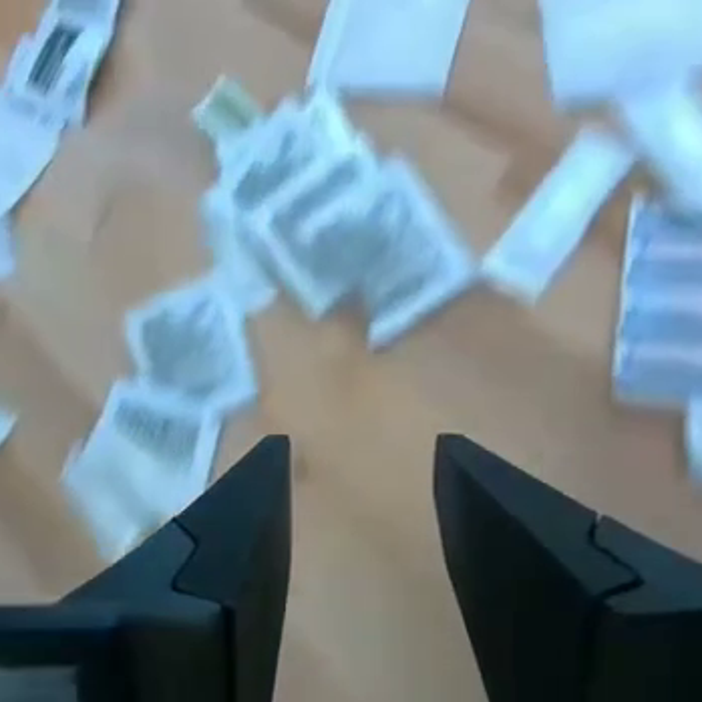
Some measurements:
> Would the hand remain short of the thin white packet at x=525, y=260 following a 0.3 metres forward move along its axis? (yes/no)
No.
> The thin white packet at x=525, y=260 — how much sideways and how much up or down to line up, in m? No need to be exact.
Right 0.06 metres and up 0.01 metres.
